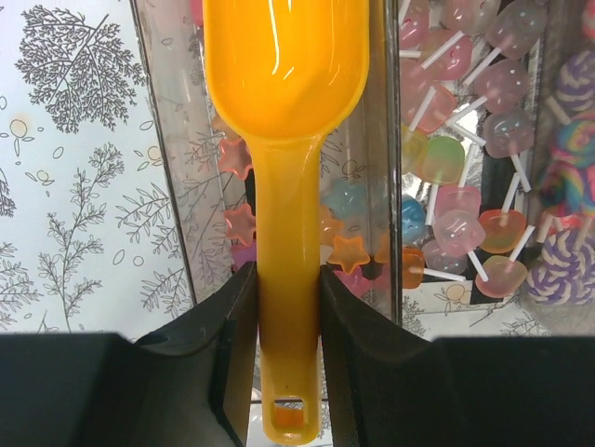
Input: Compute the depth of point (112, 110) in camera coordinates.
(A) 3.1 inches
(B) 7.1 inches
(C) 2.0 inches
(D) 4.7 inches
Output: B
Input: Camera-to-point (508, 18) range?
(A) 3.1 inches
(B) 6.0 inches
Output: B
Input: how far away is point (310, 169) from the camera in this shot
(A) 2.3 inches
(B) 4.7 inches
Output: B
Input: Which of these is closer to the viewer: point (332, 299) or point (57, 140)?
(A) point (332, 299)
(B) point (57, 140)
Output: A
